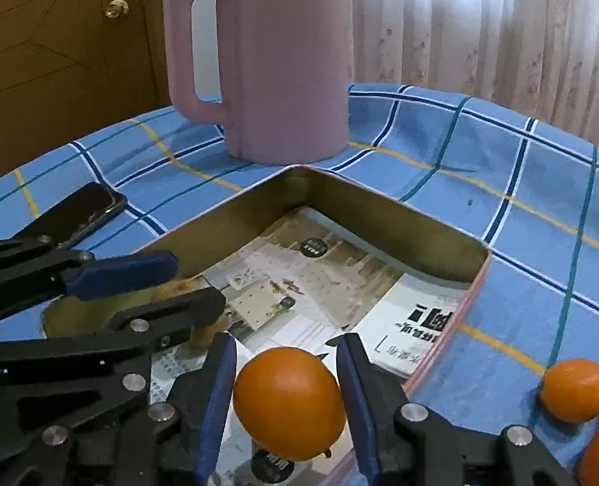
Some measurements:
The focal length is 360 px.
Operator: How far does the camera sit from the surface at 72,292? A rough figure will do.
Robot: 130 mm
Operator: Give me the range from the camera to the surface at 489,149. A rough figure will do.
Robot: 311 mm
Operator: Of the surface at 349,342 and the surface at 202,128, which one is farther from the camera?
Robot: the surface at 202,128
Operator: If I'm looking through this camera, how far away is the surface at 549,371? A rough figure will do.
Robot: 144 mm
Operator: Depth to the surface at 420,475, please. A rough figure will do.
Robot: 57 mm
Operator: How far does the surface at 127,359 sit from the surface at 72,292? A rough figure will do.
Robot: 55 mm
